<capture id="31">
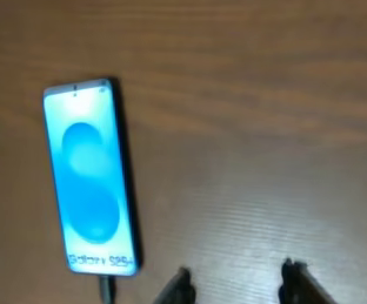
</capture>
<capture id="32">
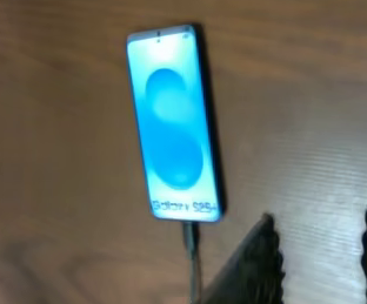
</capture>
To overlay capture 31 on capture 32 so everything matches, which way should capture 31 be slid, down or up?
up
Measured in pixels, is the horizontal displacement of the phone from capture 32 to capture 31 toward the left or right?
left
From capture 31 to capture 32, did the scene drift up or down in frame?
up
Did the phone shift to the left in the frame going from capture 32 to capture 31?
yes
